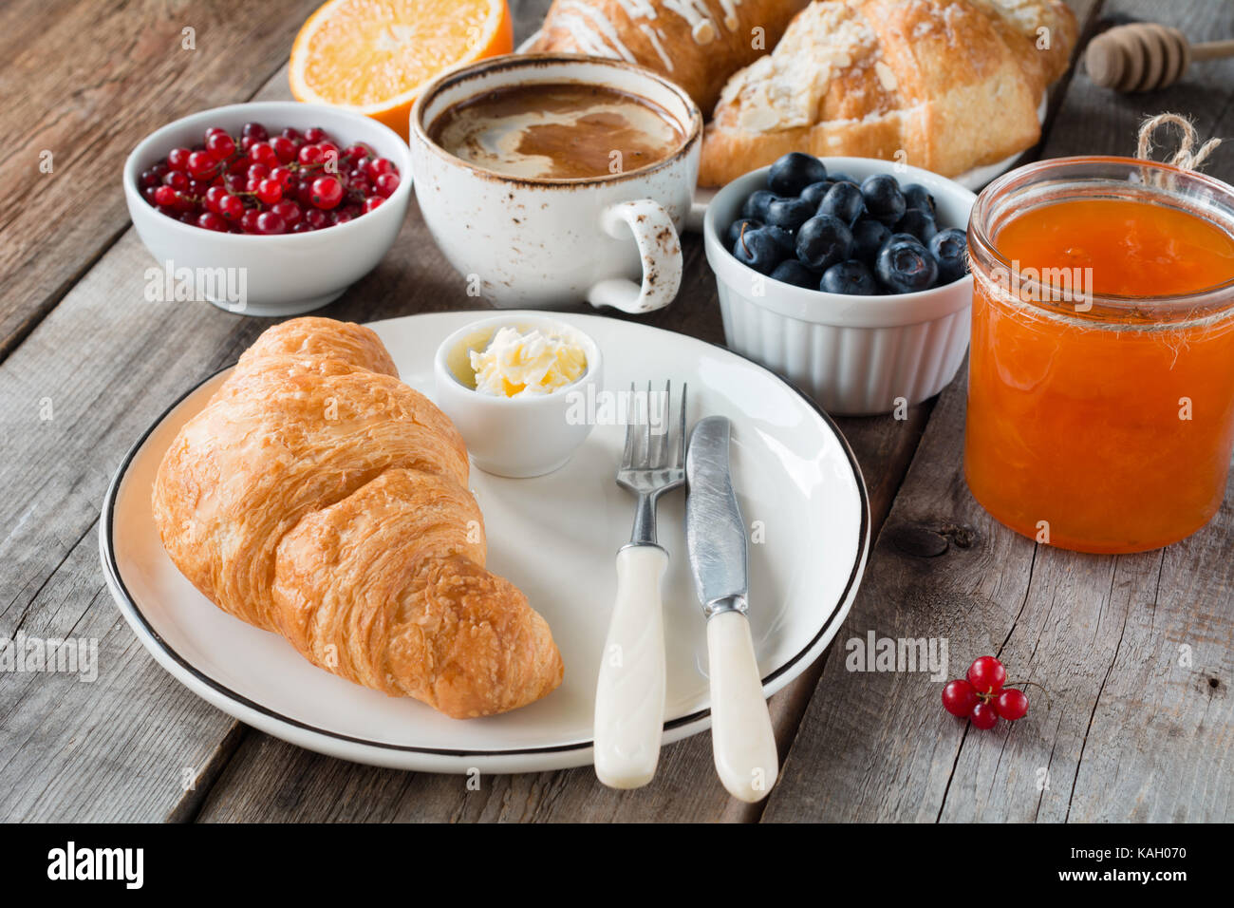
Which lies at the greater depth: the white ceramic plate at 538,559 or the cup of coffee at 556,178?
the cup of coffee
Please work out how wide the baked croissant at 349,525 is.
0.078m
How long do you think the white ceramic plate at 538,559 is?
0.217m
